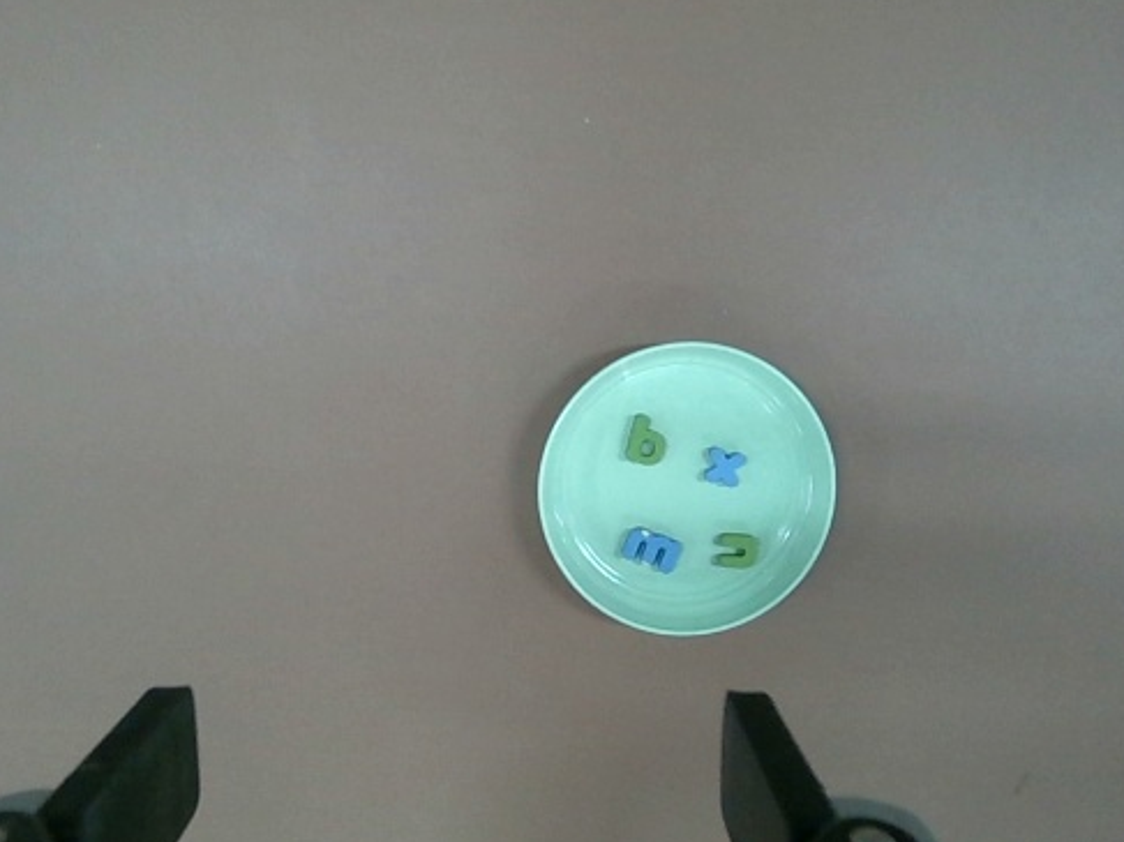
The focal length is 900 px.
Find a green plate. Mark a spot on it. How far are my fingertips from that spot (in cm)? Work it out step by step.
Where the fingertips would meet: at (459, 742), depth ≈ 16.4 cm
Green plate: at (688, 464), depth ≈ 61.9 cm
Forward = object depth − fingertip depth = 61.9 − 16.4 = 45.5 cm
Right of the fingertips ≈ 13.0 cm
Down from the fingertips ≈ -2.0 cm
Total distance = √(forward² + right² + down²) = √(45.5² + 13.0² + (-2.0)²) = 47.4 cm
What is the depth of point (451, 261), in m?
0.61
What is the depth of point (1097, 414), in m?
0.62
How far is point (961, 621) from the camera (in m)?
0.64
